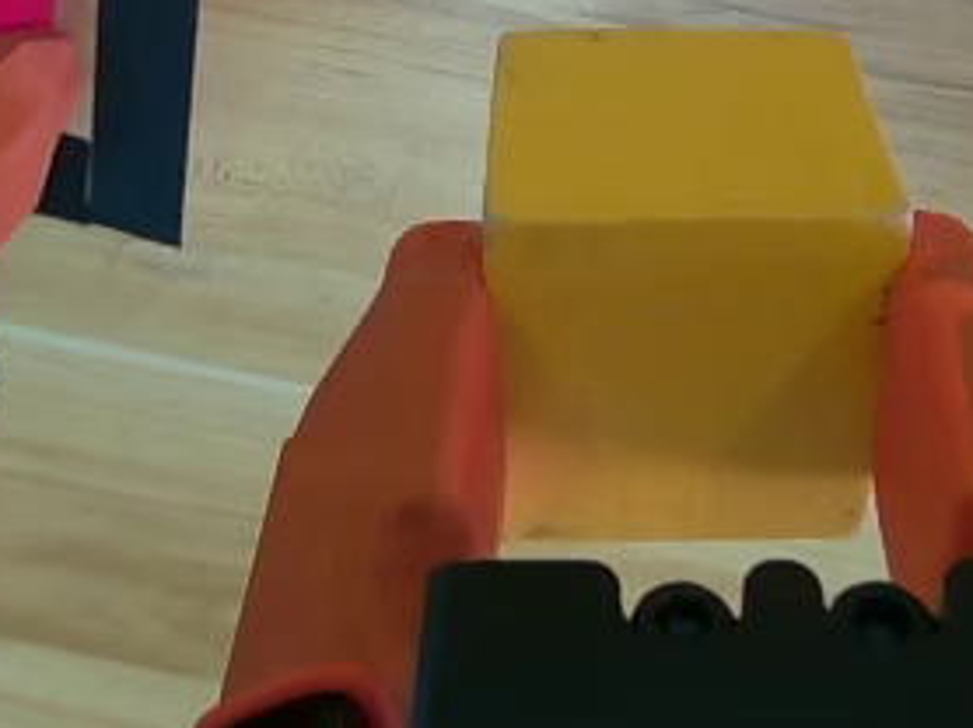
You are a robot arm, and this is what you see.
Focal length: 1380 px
- check: width of the yellow cube < 2 cm? (yes/no)
- no
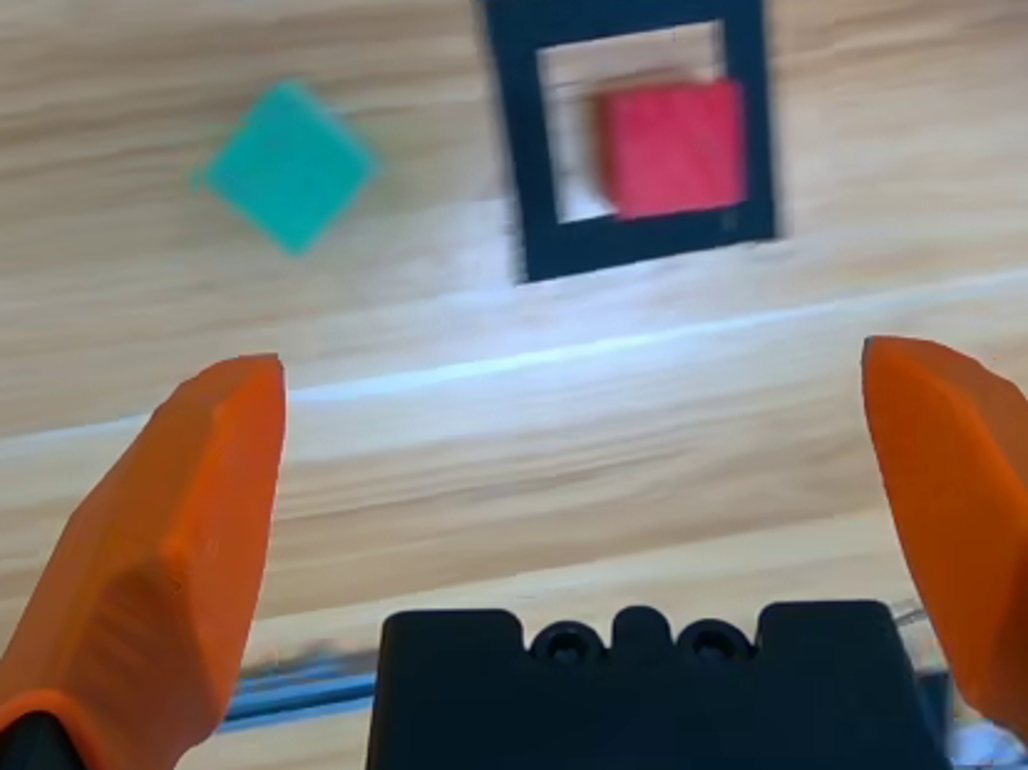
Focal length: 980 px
- check: width of the green cube at [294, 170] < 9 cm? (yes/no)
- yes
